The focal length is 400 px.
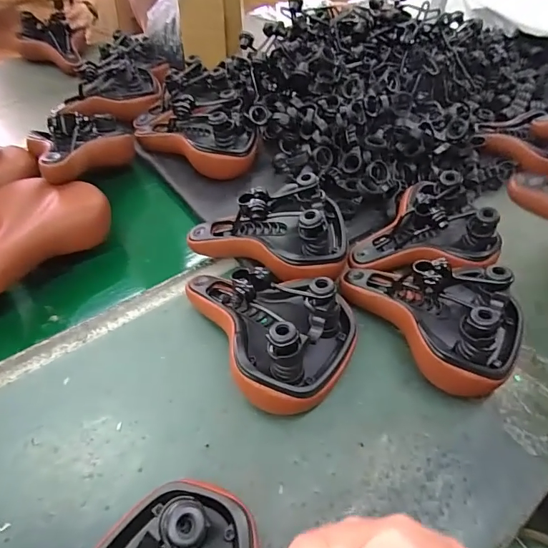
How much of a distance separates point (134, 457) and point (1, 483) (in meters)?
0.144

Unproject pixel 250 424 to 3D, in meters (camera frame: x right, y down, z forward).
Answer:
(-0.030, 0.190, 0.507)

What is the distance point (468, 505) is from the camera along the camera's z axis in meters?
0.454

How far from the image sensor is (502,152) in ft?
2.929

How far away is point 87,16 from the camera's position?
1191mm

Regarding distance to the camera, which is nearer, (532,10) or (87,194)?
(87,194)

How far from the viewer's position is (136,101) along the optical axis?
895mm

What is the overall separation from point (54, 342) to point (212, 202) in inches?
14.45

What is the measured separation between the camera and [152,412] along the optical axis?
1.668ft

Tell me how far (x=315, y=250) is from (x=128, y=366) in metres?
0.309

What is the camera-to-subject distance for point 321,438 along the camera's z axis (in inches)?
19.71

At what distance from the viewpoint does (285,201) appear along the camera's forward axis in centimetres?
67.9

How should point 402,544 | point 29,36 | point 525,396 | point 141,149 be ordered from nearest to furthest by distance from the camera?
point 402,544 < point 525,396 < point 141,149 < point 29,36

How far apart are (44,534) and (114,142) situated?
2.090ft

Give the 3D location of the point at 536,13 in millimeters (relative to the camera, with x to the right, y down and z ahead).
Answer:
(822, -815, 1263)

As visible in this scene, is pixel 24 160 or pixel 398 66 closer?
pixel 24 160

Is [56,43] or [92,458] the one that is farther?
[56,43]

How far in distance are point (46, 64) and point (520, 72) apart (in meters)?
1.395

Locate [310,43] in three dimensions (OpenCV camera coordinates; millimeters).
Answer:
(87, -555, 970)

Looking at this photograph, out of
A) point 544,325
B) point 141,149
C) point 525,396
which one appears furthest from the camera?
point 141,149

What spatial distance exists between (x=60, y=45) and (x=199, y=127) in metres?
0.614

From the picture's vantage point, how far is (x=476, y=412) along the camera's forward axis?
525mm

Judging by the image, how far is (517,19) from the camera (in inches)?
51.01
